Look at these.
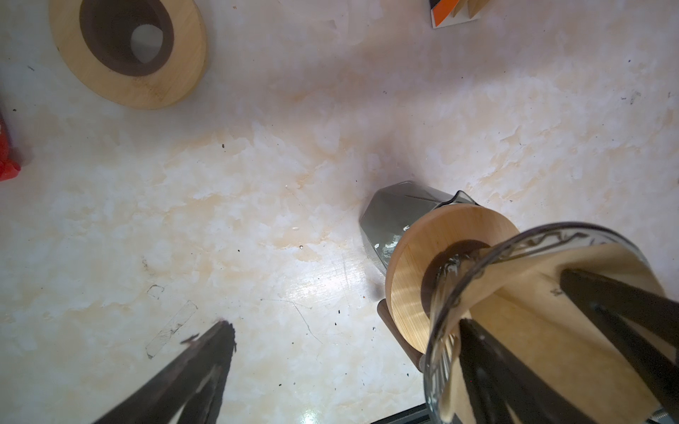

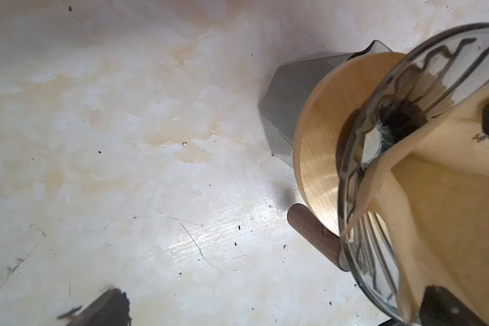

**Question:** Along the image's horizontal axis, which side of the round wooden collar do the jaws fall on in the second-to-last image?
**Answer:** Left

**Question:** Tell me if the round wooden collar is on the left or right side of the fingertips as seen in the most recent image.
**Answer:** Right

